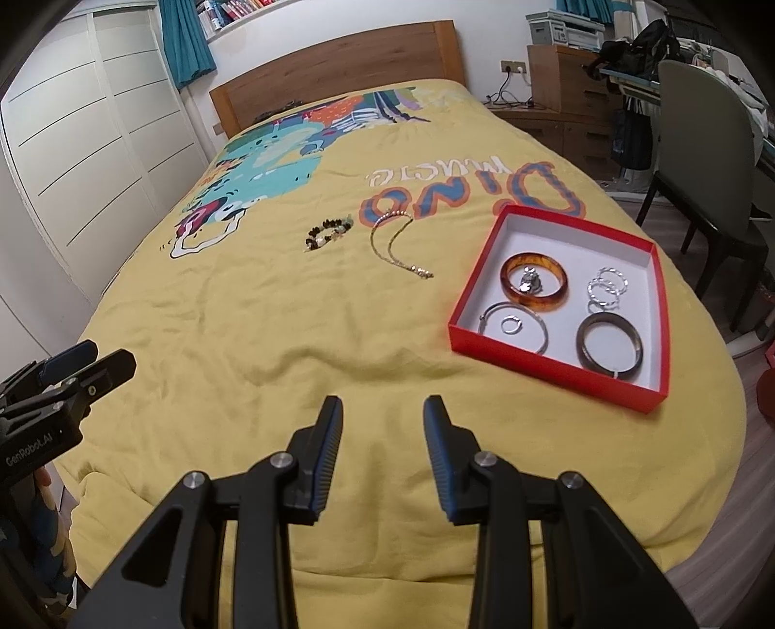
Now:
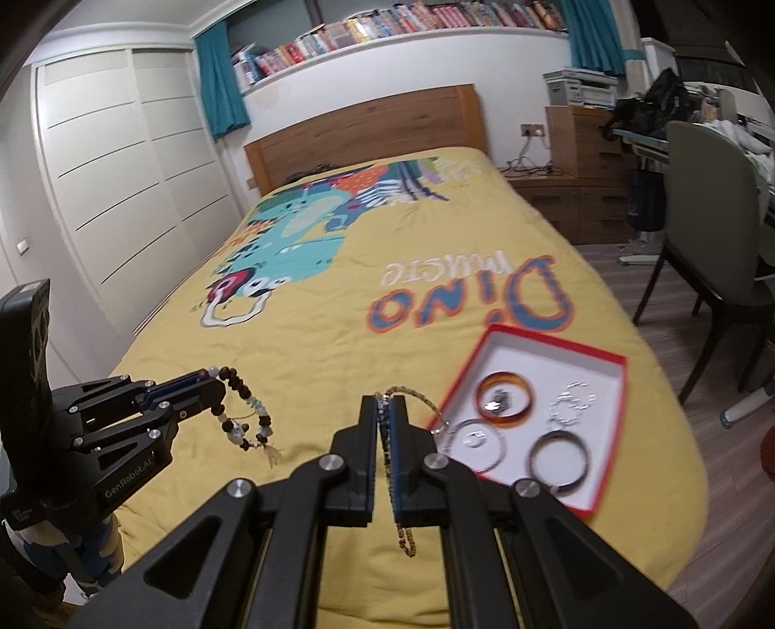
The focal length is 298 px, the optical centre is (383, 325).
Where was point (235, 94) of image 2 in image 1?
[200, 41]
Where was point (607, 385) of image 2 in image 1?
[636, 273]
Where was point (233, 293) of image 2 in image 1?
[204, 222]
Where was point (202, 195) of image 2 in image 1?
[167, 145]
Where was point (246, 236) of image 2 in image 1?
[215, 175]
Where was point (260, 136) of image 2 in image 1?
[226, 80]
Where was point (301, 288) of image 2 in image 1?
[278, 202]
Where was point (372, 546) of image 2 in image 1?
[407, 475]
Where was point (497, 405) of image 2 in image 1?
[528, 286]
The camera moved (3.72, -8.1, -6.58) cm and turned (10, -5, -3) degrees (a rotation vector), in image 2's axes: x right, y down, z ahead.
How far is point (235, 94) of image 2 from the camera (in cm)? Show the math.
Same point in image 1: (200, 41)
Lens distortion: too large to triangulate
Depth ~ 139.7 cm
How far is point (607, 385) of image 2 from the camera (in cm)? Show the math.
Same point in image 1: (636, 273)
Lens distortion: too large to triangulate
Depth ~ 30.1 cm
